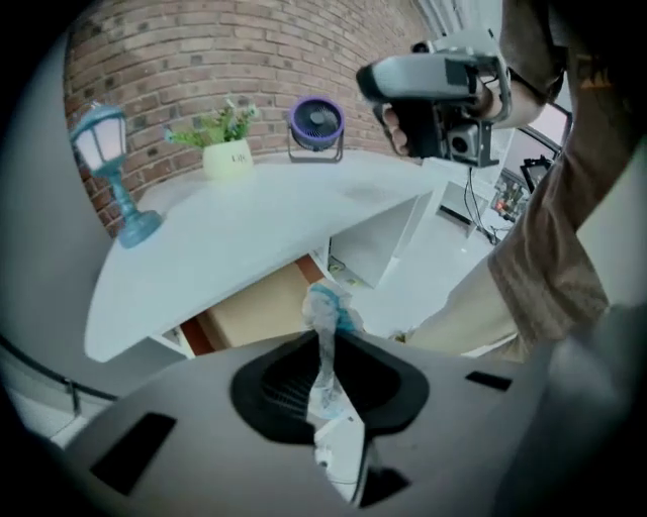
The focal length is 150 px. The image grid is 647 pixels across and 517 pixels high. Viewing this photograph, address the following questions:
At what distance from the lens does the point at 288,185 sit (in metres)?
0.268

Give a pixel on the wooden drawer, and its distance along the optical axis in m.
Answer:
(258, 308), 0.323 m

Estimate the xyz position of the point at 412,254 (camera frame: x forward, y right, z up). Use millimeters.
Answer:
(1323, 823, 32)

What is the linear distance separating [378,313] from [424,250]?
916 millimetres

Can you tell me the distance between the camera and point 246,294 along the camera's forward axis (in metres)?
0.325

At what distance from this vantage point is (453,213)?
2.155 metres

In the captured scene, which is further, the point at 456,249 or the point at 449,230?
the point at 449,230

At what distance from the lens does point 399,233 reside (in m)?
0.687

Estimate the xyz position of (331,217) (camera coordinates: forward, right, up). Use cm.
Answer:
(19.7, 0.8, 5.4)

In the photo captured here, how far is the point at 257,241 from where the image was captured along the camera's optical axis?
0.149 metres

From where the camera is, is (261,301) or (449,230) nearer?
(261,301)

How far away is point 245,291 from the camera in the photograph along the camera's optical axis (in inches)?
12.86

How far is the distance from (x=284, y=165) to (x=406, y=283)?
111.7 centimetres

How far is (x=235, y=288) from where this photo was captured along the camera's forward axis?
11.5cm

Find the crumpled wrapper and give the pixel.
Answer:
(326, 321)

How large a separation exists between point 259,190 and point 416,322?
3.603 feet

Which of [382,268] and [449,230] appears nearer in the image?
[382,268]

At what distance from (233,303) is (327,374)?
29.1 centimetres

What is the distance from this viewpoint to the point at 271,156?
0.521 m
